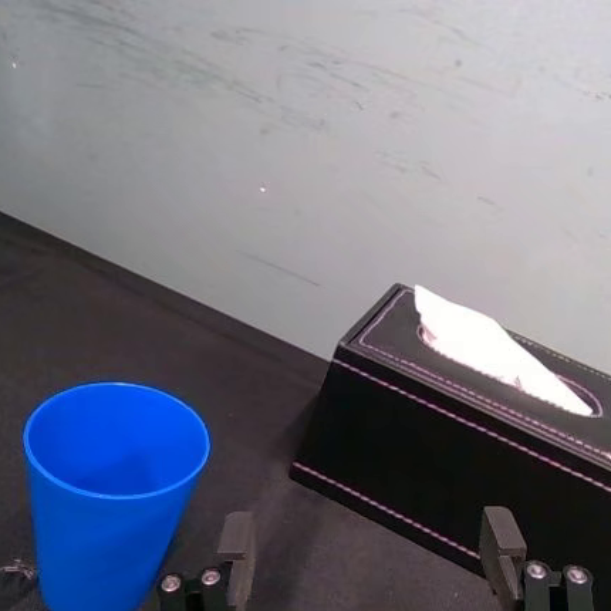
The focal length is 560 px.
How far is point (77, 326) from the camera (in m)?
0.396
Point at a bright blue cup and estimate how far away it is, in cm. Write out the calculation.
Position in the image: (117, 451)
Edges: (109, 383), (134, 608)
Size in the image = sqrt((134 - 109)^2 + (608 - 383)^2) = 226 px
Actual size ≈ 9.2 cm
Distance = focal length * actual size / size in the image = 560 * 9.2 / 226 = 22.8 cm
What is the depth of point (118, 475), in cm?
24.3
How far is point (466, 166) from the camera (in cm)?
61.6
